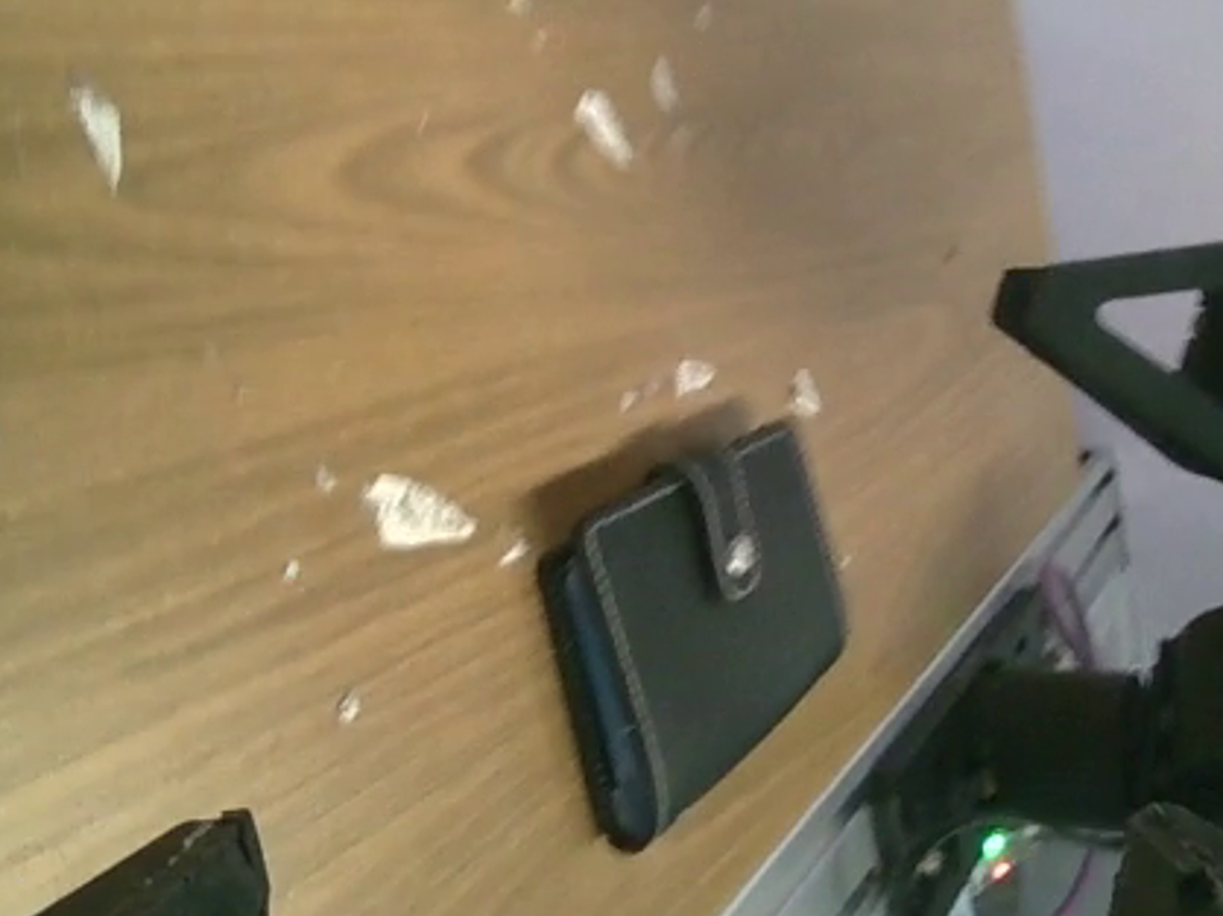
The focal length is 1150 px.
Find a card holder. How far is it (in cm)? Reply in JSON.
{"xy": [694, 610], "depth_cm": 27.6}
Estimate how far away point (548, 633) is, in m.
0.26
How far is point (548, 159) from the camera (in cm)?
26.7
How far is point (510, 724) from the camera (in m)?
0.24
